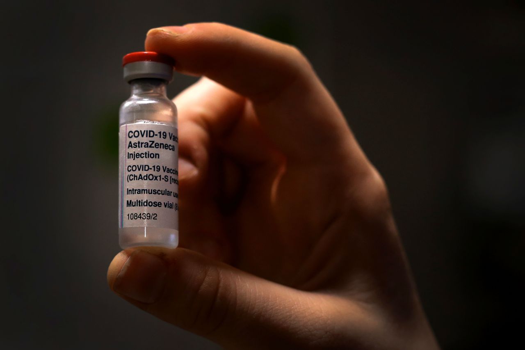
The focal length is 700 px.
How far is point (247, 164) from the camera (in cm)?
25.2
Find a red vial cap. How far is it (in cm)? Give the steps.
Pixel: (147, 58)
Edges: (123, 57), (172, 59)
Apparent size = sqrt((172 - 123)**2 + (59 - 57)**2) = 49 px
True size ~ 1.3 cm
Depth = focal length * true size / apparent size = 700 * 1.3 / 49 = 18.6 cm
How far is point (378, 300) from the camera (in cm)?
21.1
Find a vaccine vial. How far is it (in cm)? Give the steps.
Pixel: (148, 155)
Edges: (148, 51), (150, 245)
Apparent size = sqrt((150 - 148)**2 + (245 - 51)**2) = 194 px
True size ~ 5.0 cm
Depth = focal length * true size / apparent size = 700 * 5.0 / 194 = 18.0 cm
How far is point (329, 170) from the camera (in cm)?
22.4
